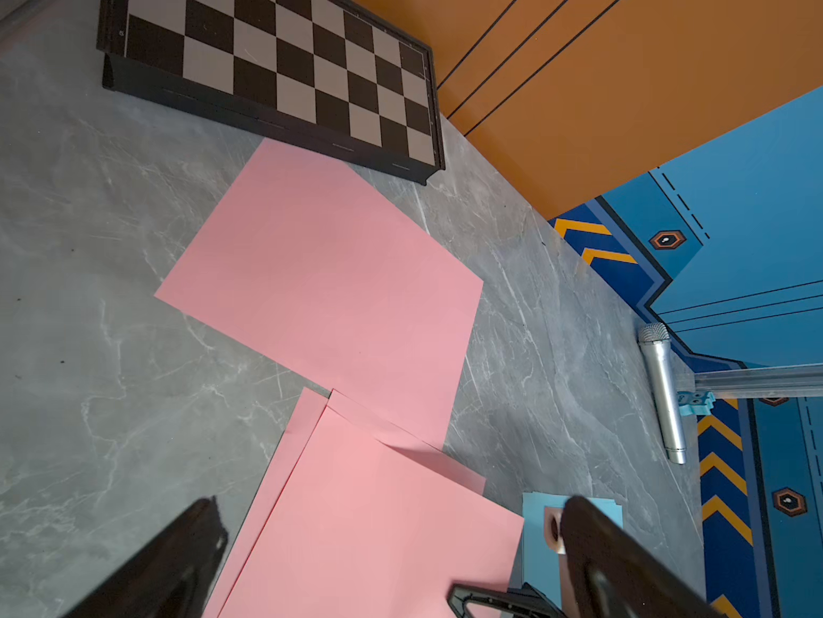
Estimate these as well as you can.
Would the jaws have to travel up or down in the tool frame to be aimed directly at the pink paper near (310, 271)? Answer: down
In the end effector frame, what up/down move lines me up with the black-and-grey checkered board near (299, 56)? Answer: up by 5.4 in
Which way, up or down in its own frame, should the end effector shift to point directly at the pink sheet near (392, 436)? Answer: down
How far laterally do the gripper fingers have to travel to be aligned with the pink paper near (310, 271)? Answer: left by 3.1 in
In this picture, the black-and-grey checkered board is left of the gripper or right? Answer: left
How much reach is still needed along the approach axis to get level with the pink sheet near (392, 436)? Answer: approx. 7.8 in
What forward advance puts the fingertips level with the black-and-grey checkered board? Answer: approx. 13.2 in
